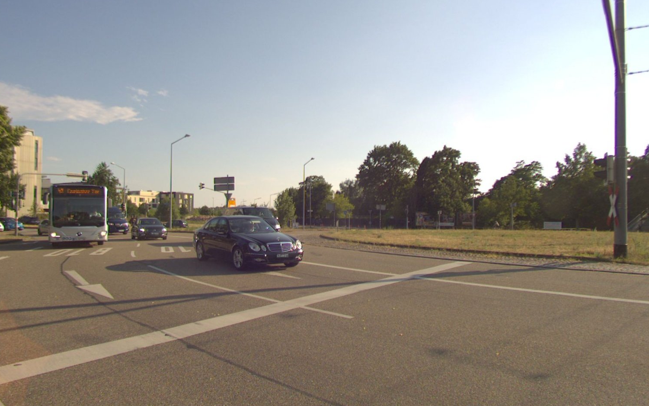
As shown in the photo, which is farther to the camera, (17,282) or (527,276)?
(527,276)

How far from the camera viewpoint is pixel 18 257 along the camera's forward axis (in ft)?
47.9

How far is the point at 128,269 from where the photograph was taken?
11.2 meters

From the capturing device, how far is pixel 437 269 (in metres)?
11.8

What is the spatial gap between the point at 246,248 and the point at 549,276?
7.42 metres

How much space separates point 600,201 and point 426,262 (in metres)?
62.6

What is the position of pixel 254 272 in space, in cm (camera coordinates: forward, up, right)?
(1081, -171, -180)

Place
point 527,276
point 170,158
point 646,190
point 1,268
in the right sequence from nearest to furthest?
1. point 527,276
2. point 1,268
3. point 170,158
4. point 646,190

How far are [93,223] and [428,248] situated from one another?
1567cm

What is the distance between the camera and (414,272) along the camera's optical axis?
1119 centimetres

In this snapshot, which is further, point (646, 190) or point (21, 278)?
point (646, 190)

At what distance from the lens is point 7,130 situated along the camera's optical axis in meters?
24.4

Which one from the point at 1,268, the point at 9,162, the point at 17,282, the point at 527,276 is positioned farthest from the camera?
the point at 9,162

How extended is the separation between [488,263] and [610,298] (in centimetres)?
541

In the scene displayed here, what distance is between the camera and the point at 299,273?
1056 centimetres

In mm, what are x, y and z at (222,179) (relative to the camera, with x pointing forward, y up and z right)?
(37784, 2035, -9140)

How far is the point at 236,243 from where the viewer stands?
11381mm

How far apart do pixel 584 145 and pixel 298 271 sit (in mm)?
70101

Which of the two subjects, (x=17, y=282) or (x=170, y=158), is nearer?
(x=17, y=282)

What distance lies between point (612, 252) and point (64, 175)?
137 ft

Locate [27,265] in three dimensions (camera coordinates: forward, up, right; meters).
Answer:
(12.03, -1.79, -8.74)

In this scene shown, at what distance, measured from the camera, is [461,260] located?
1395 centimetres

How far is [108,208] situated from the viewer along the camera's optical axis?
68.6ft
